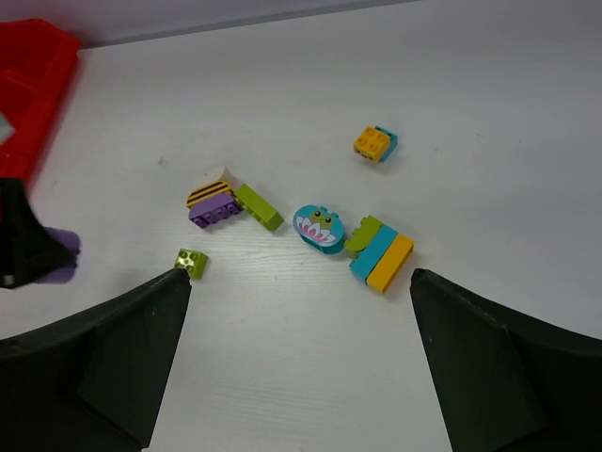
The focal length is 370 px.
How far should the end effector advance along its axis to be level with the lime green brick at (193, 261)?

18.3cm

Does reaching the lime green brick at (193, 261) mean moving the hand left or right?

Left

